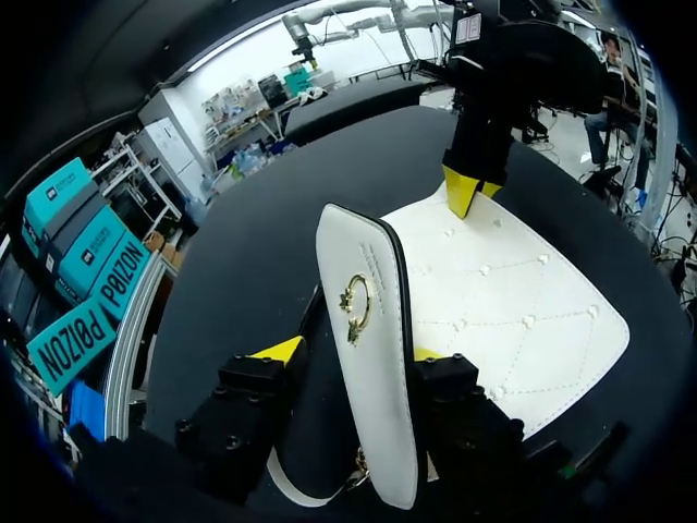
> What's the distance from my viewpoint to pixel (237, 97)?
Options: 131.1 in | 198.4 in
131.1 in
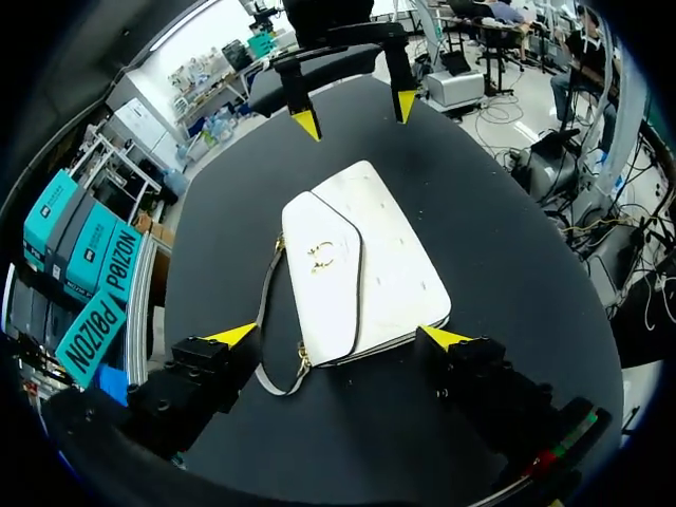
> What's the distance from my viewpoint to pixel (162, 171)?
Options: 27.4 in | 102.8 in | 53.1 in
102.8 in
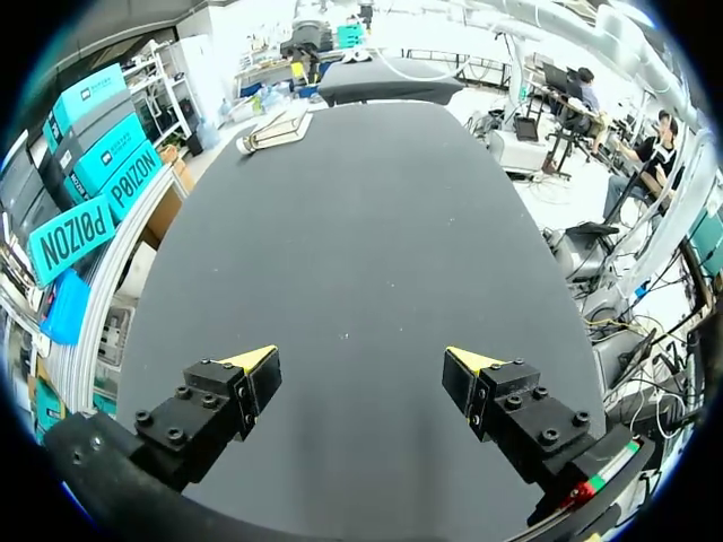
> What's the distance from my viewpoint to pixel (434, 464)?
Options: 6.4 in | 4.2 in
6.4 in
